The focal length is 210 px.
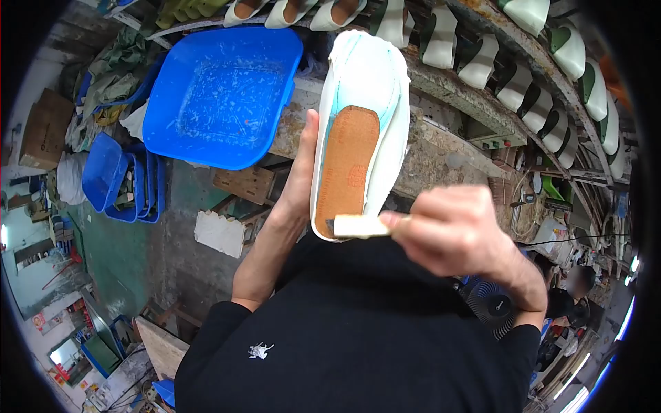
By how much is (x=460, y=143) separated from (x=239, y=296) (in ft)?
2.984

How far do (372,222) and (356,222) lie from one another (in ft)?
0.054

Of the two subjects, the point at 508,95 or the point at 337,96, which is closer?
the point at 337,96

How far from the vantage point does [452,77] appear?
418 mm

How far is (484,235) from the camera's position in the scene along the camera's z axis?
0.482 ft

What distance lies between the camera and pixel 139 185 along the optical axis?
110.8 cm

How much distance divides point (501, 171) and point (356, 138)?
3.166ft

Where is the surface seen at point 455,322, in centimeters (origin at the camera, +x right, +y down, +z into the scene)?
(19.9, 17.1, 23.7)

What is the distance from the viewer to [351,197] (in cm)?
22.2

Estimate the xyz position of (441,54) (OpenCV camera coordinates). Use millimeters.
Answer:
(269, -347, 328)

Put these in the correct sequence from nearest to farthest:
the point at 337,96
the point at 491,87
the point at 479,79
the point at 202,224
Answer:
1. the point at 337,96
2. the point at 479,79
3. the point at 491,87
4. the point at 202,224

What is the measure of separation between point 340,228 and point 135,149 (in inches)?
80.65

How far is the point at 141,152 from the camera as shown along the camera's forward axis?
1.248 metres

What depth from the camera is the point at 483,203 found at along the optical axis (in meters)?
0.151

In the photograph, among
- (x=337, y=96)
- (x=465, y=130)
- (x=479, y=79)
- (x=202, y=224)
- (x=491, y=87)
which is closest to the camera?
(x=337, y=96)

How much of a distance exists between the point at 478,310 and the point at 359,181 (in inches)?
34.03

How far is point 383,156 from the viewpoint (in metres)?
0.220

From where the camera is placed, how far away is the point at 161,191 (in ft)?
4.506

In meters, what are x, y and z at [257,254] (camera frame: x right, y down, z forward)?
(-0.099, 0.070, 0.310)

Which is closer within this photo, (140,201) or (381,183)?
(381,183)

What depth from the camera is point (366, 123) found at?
0.193m

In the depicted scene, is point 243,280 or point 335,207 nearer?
point 335,207

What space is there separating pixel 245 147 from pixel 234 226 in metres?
0.496
